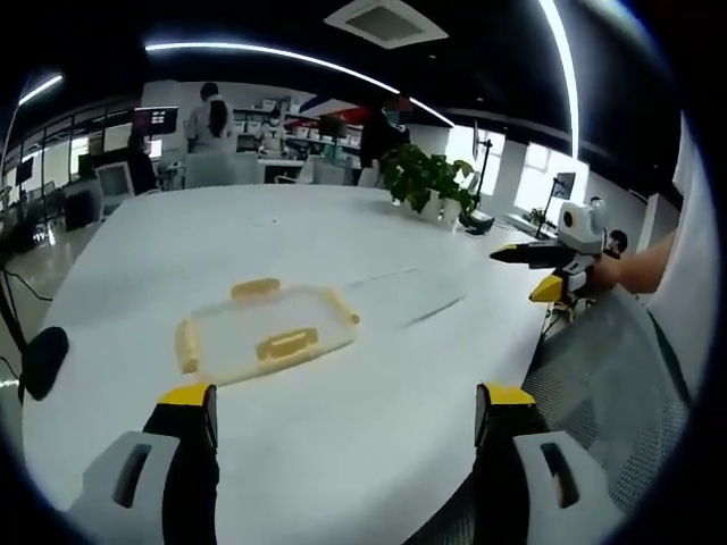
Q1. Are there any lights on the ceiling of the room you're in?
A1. Yes, there are long, bright strip lights on the ceiling.

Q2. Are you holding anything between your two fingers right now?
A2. No, there is nothing between my fingers.

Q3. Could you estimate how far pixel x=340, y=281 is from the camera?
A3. 36.7 centimeters

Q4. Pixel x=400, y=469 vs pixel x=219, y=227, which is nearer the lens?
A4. Pixel x=400, y=469

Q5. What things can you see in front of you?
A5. I can see a white table, a clear tray-like container with yellowish edges, a leafy green plant, another gripper held by a person, office chairs and some people in the background.

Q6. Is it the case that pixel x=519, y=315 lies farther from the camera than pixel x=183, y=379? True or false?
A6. True

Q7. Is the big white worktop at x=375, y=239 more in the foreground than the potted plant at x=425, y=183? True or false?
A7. True

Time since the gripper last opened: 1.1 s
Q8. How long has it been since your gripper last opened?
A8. It has been 1.1 seconds since my gripper last opened.

